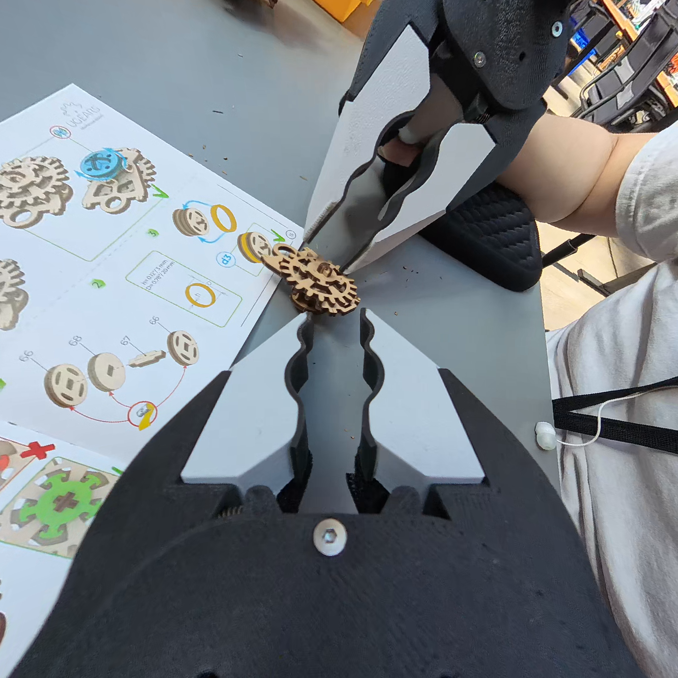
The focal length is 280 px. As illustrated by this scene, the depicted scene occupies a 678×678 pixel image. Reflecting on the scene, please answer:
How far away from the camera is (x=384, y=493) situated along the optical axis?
0.147m

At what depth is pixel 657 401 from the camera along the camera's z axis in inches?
8.07

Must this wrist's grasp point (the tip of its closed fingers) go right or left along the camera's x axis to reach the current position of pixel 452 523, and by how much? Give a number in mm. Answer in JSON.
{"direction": "right", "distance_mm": 21}

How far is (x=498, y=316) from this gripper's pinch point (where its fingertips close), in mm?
171

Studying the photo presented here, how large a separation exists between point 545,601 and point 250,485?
0.184 ft

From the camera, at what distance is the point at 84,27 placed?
16.8 cm

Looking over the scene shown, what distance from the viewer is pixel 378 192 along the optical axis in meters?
0.236

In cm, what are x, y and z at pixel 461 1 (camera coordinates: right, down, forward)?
(5.4, -14.8, 12.5)

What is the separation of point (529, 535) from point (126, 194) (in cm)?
20.4

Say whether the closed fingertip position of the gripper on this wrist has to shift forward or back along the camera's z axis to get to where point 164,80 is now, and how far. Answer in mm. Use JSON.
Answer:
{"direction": "forward", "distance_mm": 27}

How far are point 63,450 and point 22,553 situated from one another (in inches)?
1.18

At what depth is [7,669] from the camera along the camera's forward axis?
74 mm

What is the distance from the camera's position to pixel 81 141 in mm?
144

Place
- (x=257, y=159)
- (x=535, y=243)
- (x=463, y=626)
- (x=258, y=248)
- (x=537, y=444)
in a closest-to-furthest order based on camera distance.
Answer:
(x=463, y=626) → (x=258, y=248) → (x=257, y=159) → (x=537, y=444) → (x=535, y=243)

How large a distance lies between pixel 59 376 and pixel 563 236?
293.8 cm

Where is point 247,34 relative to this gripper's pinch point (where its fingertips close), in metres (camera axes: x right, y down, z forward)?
(-0.074, -0.233, 0.078)

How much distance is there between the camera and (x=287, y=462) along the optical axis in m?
0.071

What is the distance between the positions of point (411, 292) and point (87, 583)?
0.206 meters

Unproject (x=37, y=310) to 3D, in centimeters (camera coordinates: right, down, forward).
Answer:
(-11.9, -1.1, 11.2)

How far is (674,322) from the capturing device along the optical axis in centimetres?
21.3

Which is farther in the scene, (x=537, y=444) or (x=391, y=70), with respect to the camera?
(x=537, y=444)

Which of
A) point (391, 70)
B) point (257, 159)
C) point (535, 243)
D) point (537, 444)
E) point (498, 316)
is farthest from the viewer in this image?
point (535, 243)

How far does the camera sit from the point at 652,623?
177 mm

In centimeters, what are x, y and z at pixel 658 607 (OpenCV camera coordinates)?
(19.9, 16.7, 17.7)

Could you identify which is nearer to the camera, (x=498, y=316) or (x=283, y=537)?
(x=283, y=537)

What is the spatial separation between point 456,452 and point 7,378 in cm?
15.1
